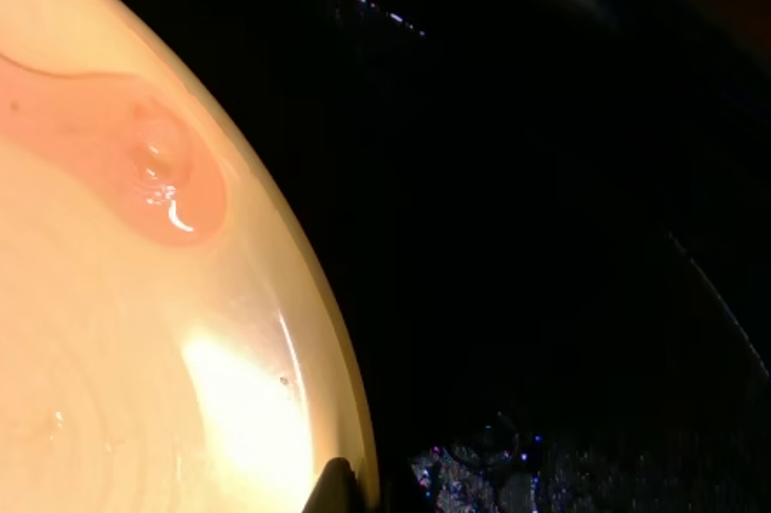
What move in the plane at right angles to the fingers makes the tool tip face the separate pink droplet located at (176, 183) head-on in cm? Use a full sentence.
Pointing the fingers straight at the separate pink droplet located at (176, 183) calls for a shift of 2.8 cm left and 5.0 cm up.
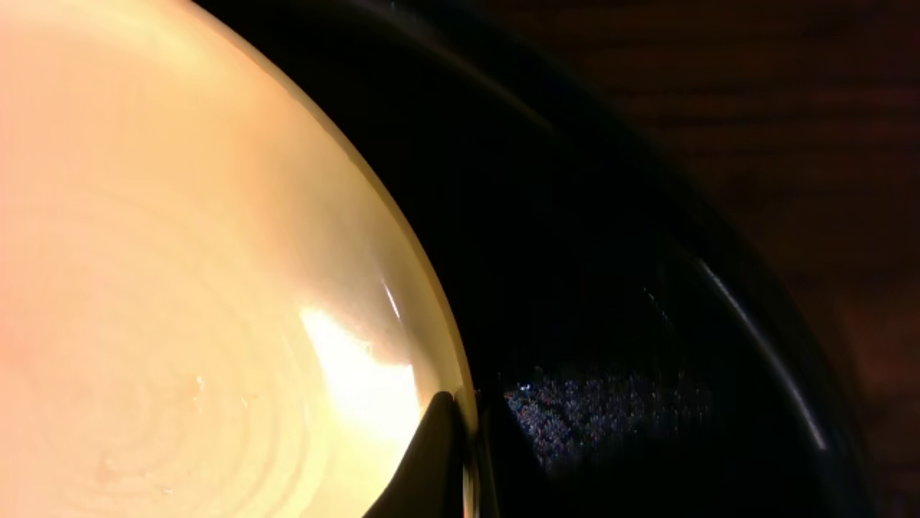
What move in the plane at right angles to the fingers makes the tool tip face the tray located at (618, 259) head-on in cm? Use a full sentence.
Pointing the fingers straight at the tray located at (618, 259) calls for a shift of 3.3 cm right and 3.1 cm up.
